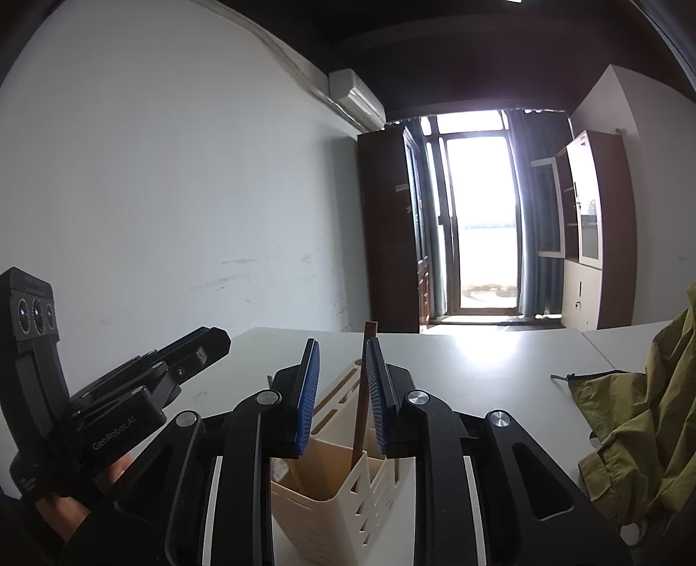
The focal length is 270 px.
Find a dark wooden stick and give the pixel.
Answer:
(363, 396)

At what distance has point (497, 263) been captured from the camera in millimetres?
2851

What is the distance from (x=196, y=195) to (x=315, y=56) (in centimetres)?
160.7

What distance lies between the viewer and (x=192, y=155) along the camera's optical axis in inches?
31.02

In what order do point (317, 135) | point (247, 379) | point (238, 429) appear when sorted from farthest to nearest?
point (317, 135)
point (247, 379)
point (238, 429)

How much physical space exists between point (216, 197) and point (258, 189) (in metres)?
0.258

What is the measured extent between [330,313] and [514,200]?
8.075ft

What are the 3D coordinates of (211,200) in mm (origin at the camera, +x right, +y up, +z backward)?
(-522, 327, -896)

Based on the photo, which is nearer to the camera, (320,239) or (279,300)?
(279,300)

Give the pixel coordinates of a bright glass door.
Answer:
[479, 227]

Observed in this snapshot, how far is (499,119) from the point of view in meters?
2.395

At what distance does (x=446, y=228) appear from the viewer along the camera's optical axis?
301.7 cm

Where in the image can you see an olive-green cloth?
[644, 431]

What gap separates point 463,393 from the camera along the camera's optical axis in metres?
0.457

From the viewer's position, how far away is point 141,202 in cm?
62.7

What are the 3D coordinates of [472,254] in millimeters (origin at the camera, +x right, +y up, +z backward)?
(1508, 373, -2985)

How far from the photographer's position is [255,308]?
1122 mm

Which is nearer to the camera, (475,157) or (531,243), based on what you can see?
(531,243)

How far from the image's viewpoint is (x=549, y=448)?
254 mm

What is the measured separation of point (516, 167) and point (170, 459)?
10.692 ft
